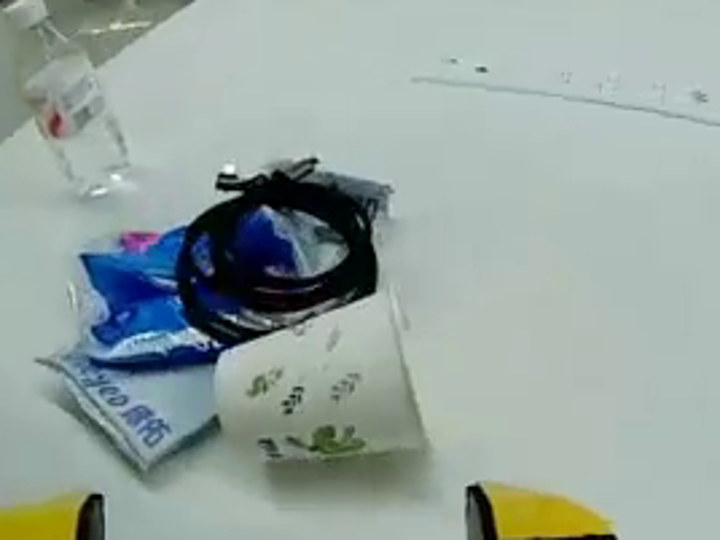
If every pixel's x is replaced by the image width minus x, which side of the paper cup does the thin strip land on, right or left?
left
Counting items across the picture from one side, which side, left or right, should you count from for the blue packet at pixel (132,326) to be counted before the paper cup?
left
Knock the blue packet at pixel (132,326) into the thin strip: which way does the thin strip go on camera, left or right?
right
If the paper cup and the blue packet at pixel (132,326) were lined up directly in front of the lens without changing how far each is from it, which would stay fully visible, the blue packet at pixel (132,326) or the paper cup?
the paper cup
